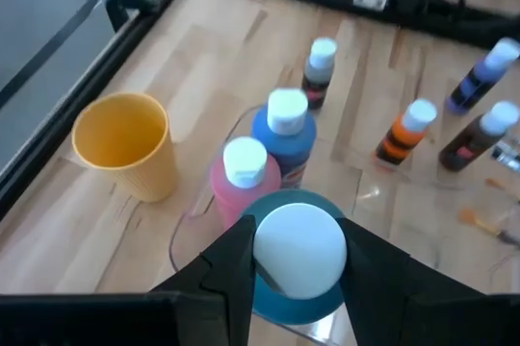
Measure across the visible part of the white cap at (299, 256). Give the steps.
Real span ≈ 2.6 cm
Endpoints: (299, 203), (299, 298)
Span in the image = 298 − 203 = 95 px
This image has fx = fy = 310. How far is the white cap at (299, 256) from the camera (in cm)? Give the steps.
Distance = focal length × real span / span in the image = 310 × 2.6 / 95 = 8.5 cm
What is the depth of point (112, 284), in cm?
31.1
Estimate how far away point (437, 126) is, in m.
0.42
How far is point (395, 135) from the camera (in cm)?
33.1
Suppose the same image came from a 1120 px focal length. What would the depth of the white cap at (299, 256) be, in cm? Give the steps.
Distance = focal length × real span / span in the image = 1120 × 2.6 / 95 = 30.7 cm
